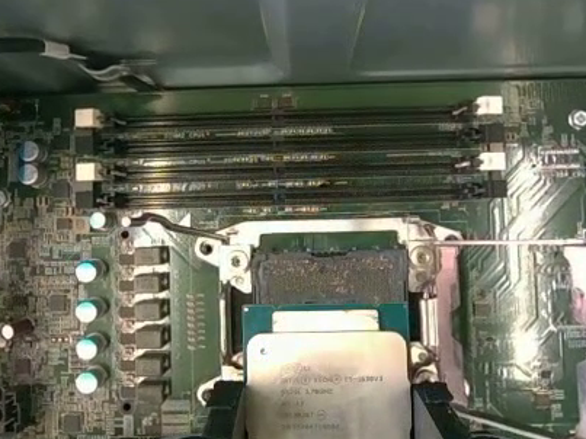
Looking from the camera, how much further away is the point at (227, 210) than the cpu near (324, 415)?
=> 7.0 cm
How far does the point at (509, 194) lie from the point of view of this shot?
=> 22.3 cm
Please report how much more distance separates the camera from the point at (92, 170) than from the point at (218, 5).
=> 5.8 cm
